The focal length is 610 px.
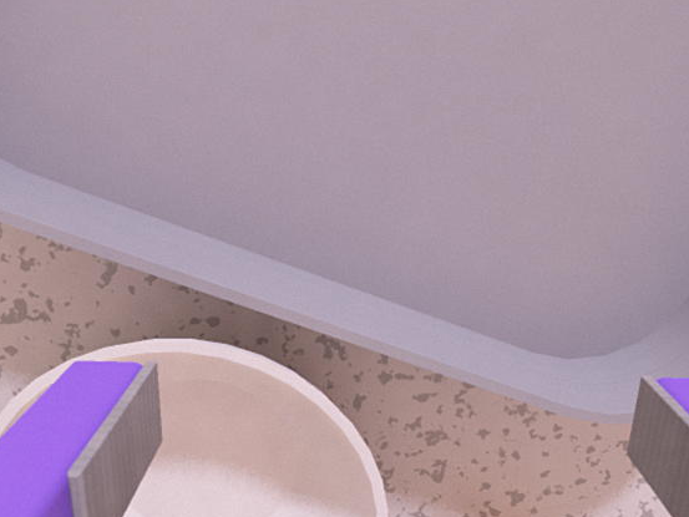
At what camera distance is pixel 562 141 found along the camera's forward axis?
0.536 feet

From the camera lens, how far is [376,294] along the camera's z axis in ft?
0.577

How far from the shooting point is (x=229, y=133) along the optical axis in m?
0.161

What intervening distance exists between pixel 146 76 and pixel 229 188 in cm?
3.5

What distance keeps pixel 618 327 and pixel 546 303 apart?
0.078ft

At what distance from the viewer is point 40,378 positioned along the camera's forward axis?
15.0 cm

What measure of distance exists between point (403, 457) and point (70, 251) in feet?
0.389

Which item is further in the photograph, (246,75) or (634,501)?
(634,501)

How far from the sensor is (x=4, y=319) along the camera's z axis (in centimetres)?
17.9

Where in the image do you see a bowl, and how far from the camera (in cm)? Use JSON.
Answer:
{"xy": [238, 464], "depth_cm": 19.1}

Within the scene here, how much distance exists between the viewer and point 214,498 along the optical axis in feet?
0.640

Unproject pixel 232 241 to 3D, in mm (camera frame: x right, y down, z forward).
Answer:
(-31, -5, 170)

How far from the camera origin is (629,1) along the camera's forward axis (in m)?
0.153

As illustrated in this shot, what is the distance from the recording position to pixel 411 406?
191 millimetres

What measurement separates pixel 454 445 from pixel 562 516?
48mm

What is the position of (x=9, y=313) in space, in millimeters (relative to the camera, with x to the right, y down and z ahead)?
(-97, 16, 179)
